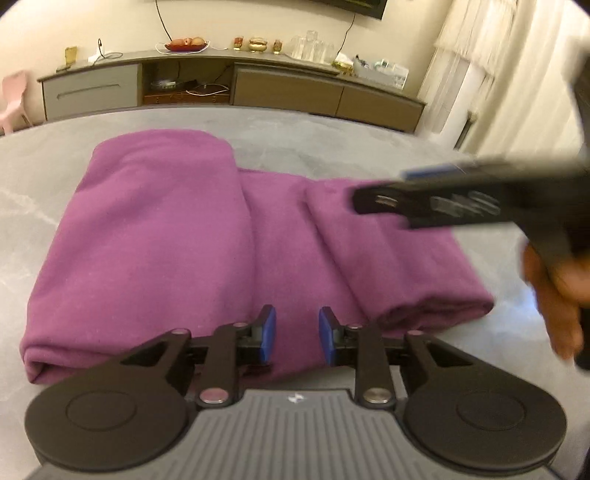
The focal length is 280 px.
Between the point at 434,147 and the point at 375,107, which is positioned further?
the point at 375,107

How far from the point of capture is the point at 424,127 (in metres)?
1.545

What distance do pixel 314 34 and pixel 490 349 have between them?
64.38 inches

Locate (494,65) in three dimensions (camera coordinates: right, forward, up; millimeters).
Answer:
(1265, 1099, 1149)

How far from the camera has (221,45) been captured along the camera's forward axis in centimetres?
122.5

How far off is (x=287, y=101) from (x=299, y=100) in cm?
6.1

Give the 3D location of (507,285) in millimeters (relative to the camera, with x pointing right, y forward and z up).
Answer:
(252, 253, -46)

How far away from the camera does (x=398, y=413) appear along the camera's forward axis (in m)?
0.054

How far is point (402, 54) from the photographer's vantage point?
56.63 inches

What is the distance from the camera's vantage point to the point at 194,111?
386mm

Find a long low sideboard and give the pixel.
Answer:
[236, 88]

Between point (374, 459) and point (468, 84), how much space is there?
192.8 centimetres

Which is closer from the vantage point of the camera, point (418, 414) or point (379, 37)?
point (418, 414)

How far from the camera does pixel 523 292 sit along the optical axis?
252mm

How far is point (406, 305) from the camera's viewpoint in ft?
0.527

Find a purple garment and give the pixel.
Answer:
(207, 240)

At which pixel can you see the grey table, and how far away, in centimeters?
(332, 147), 37.8 centimeters

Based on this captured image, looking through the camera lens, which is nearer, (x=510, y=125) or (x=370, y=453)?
(x=370, y=453)

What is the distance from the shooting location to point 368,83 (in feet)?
4.336

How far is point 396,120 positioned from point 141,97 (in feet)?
4.706
